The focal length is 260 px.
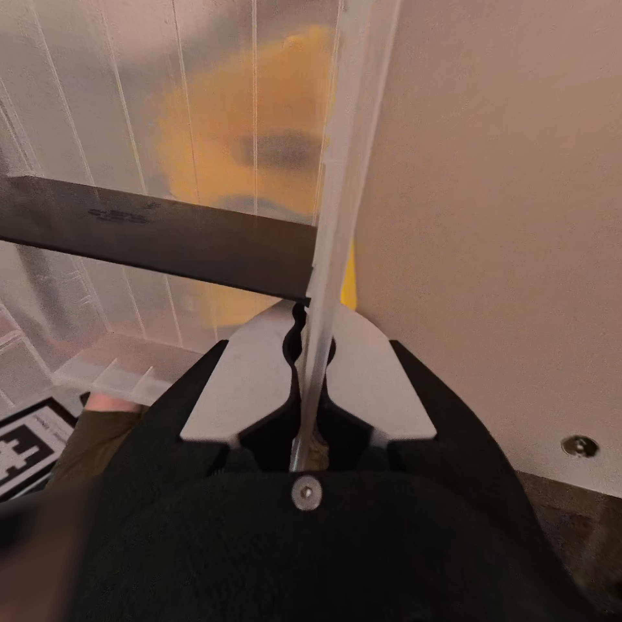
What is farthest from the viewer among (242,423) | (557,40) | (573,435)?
(573,435)

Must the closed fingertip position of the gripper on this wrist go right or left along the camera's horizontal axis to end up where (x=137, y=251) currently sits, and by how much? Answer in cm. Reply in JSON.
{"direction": "left", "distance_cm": 6.7}

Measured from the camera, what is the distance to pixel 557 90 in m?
0.237

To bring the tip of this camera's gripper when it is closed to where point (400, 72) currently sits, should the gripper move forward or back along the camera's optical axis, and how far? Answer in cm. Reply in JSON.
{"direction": "forward", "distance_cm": 13.0}

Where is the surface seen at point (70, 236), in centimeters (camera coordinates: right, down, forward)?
(-9.8, -3.0, 10.7)

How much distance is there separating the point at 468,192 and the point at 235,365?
0.319 m

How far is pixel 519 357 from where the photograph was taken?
0.320 m

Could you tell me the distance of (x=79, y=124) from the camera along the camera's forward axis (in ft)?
0.466

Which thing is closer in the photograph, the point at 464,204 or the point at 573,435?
the point at 464,204

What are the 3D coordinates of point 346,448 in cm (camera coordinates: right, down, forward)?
(1.0, 3.8, 7.2)

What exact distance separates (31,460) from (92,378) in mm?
931

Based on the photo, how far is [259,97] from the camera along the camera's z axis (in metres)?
0.122

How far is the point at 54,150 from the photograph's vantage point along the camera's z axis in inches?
5.94

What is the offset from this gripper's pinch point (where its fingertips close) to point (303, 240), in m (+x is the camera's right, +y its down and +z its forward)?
(-0.003, -0.029, -0.013)

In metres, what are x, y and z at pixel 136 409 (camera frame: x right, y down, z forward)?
(-0.394, 0.223, 0.589)

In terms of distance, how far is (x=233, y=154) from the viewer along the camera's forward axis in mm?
140

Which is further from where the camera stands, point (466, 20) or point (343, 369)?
point (466, 20)

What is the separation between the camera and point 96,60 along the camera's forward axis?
125 millimetres

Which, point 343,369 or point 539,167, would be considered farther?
point 539,167

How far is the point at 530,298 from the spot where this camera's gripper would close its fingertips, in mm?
293

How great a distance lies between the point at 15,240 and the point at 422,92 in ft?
1.160

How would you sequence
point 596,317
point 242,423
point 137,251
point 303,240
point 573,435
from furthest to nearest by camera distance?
1. point 573,435
2. point 596,317
3. point 303,240
4. point 137,251
5. point 242,423

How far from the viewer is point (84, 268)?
0.190 m

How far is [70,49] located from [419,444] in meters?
0.218

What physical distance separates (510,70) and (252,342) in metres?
0.348

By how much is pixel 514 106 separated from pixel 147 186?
0.332 m

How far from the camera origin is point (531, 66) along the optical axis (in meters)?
0.238
